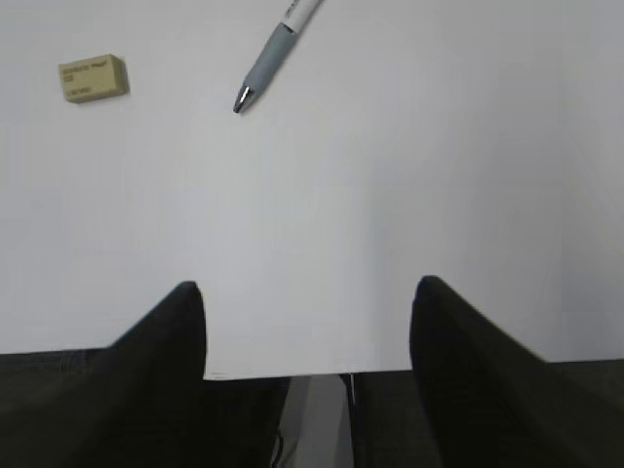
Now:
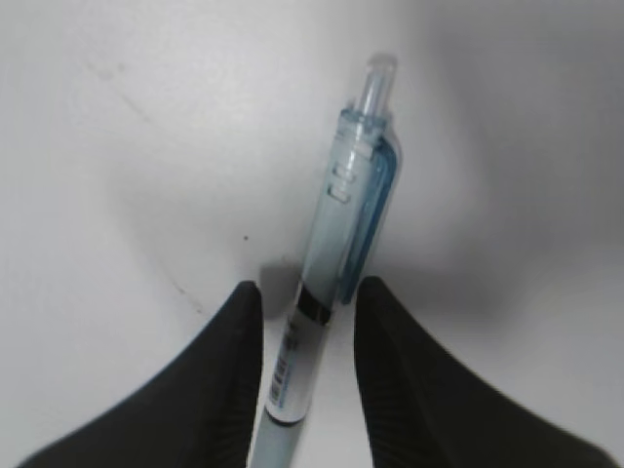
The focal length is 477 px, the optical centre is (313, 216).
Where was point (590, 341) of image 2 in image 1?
[437, 39]
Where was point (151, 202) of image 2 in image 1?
out of view
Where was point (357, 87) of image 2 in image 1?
out of view
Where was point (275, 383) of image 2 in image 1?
[289, 7]
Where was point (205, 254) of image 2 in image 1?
out of view
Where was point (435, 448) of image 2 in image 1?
on the gripper
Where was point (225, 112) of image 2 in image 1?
out of view
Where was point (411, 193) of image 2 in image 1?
out of view
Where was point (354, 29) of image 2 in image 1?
out of view
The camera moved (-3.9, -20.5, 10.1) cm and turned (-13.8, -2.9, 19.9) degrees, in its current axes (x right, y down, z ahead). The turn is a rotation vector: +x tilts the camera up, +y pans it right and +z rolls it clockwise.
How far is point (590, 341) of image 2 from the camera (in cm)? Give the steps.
Match in image 1: (437, 39)
Lens distortion: small
Corrected for the turn = (437, 39) rotated by (13.8, 2.9, -19.9) degrees = (382, -152)
Shift in y = -152 - 341 = -493 px
Pixels from centre = -152 - 216 = -368 px
Depth = (focal length * move down - pixels from centre * move ahead) / shift = (477 * (-20.5) - (-368) * 10.1) / (-493) = (-9778.5 - (-3716.8)) / (-493) = -6061.7 / (-493) = 12.3 cm
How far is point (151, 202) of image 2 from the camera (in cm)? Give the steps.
Match in image 1: out of view, so can't triangulate
Estimated depth: about 11.7 cm
